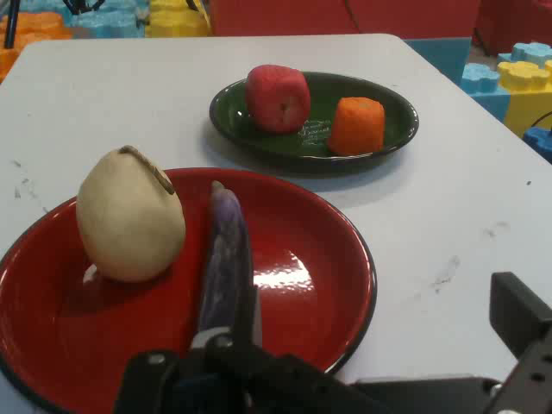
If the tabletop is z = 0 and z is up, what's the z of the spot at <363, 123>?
0.041 m
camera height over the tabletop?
0.263 m
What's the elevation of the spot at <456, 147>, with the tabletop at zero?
0.000 m
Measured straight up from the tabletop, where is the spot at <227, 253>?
0.033 m
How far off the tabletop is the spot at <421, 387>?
0.171 m
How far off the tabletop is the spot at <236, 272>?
0.033 m
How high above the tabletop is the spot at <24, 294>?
0.021 m
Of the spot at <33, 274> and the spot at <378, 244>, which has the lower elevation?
the spot at <378, 244>
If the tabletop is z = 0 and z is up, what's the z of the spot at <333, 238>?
0.024 m
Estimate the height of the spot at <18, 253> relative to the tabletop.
0.033 m
